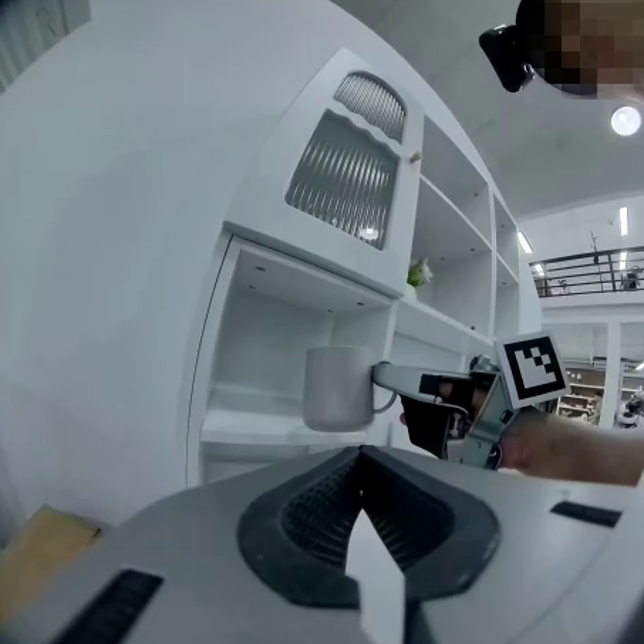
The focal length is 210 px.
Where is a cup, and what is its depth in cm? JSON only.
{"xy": [337, 376], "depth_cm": 23.8}
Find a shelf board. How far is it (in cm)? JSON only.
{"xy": [447, 236], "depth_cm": 61.9}
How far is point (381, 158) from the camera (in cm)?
35.2
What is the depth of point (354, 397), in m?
0.236
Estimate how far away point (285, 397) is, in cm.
49.9
